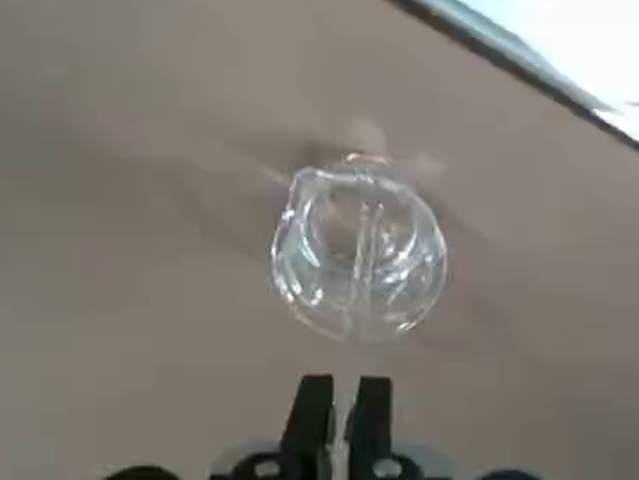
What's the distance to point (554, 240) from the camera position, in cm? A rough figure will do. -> About 30 cm
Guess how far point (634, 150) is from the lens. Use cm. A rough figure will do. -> About 29 cm
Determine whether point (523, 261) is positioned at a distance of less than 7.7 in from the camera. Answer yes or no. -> No
